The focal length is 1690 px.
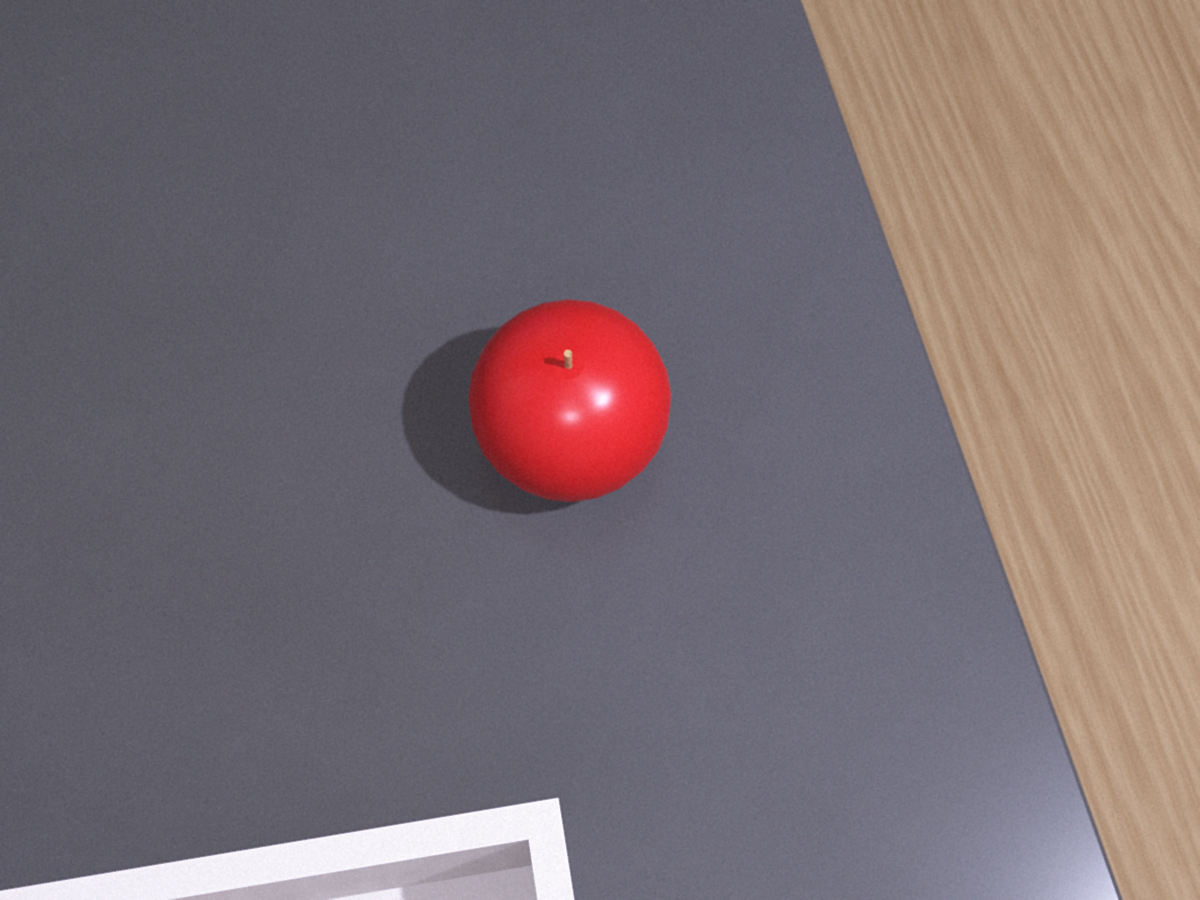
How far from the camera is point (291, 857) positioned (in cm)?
48.7

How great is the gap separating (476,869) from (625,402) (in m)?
0.157

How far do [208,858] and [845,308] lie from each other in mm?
300

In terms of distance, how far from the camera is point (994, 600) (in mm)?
589

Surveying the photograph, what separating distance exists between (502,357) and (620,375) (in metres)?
0.040

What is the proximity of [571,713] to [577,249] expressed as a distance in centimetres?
17.5

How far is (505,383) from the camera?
21.79 inches

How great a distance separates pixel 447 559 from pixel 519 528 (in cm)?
2.8

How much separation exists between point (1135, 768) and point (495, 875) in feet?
2.762

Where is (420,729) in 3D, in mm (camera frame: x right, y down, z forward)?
(-61, 95, 574)

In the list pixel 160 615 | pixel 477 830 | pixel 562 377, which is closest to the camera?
pixel 477 830

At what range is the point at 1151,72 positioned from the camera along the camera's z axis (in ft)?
4.819

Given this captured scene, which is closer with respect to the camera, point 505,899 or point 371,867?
point 371,867

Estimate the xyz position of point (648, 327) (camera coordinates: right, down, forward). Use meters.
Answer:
(0.018, -0.045, 0.624)

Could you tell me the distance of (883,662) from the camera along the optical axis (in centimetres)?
58.2

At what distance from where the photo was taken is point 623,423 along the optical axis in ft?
1.811

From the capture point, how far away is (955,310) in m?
1.393

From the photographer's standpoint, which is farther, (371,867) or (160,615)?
(160,615)

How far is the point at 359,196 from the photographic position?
0.642m

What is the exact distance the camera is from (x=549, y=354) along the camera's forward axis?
1.810 ft

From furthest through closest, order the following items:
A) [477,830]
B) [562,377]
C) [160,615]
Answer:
[160,615]
[562,377]
[477,830]

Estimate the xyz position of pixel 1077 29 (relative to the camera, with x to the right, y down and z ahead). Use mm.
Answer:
(419, -369, 1483)
